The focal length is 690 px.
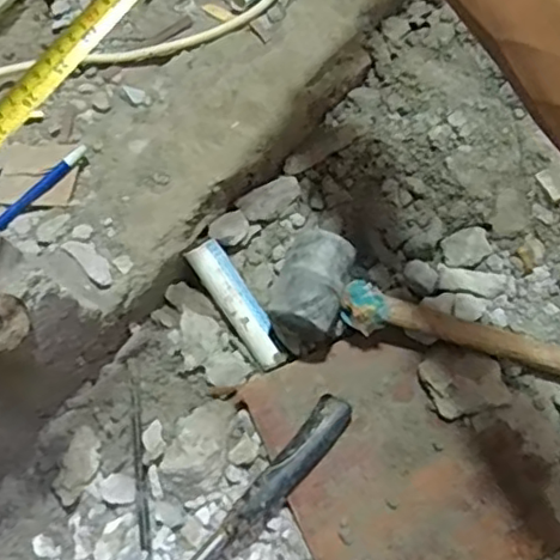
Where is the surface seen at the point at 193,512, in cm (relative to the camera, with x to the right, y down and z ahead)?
(-7.4, 20.3, 60.8)

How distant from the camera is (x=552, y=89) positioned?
325mm

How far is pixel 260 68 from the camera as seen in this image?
0.683 meters

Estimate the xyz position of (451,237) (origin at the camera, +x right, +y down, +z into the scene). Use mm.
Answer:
(172, -43, 673)

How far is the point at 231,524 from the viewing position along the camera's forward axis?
0.576 meters

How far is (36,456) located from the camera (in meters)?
0.633

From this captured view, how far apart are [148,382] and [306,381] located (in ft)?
0.485

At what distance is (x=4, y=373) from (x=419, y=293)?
14.64 inches

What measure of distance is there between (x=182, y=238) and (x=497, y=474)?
0.354m

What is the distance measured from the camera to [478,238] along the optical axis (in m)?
0.658

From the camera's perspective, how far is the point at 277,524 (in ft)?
1.980

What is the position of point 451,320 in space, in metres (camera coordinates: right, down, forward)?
(0.160, 0.036, 0.625)

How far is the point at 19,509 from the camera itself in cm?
62.6

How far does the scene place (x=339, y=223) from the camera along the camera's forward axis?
69.6 cm

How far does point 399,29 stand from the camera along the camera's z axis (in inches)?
28.80

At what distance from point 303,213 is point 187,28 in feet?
0.804
